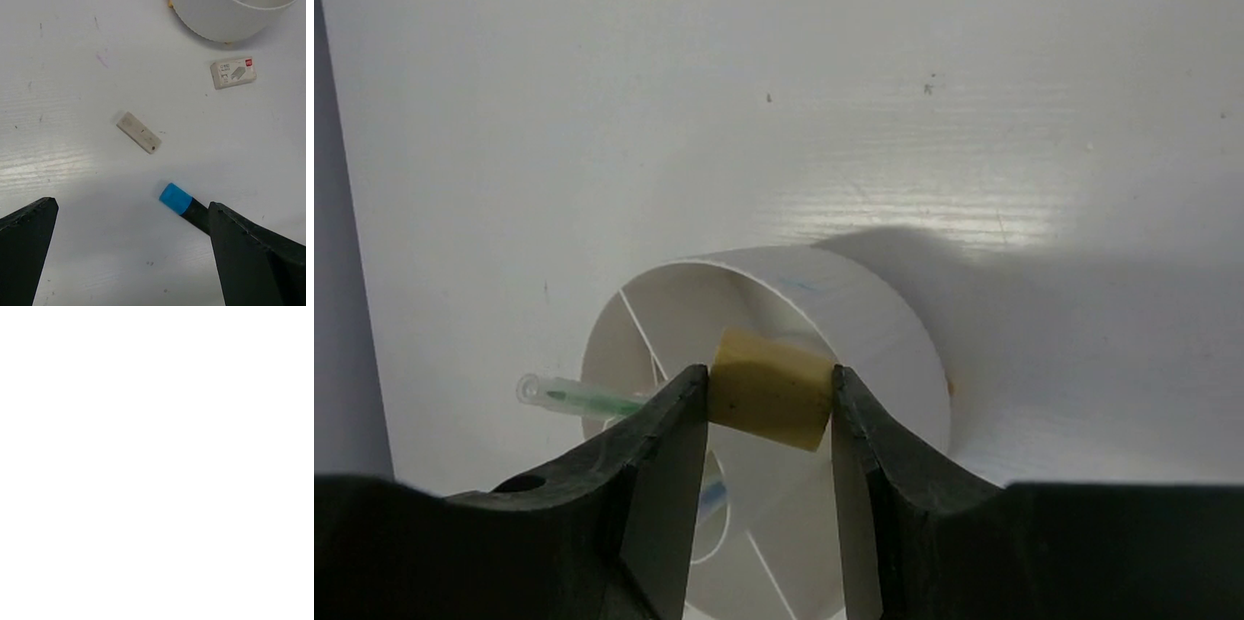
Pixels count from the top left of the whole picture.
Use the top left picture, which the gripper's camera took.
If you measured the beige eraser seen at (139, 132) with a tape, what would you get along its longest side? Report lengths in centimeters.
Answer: It comes to about 5.7cm.
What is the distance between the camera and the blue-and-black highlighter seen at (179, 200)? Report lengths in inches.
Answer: 13.1in.
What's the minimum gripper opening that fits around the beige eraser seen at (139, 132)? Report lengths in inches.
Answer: I'd put it at 0.9in.
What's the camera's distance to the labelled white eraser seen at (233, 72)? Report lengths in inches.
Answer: Estimated at 13.9in.
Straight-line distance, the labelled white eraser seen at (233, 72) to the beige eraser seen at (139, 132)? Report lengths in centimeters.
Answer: Approximately 14.3cm.
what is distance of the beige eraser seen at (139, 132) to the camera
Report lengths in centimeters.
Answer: Looks like 33.6cm.
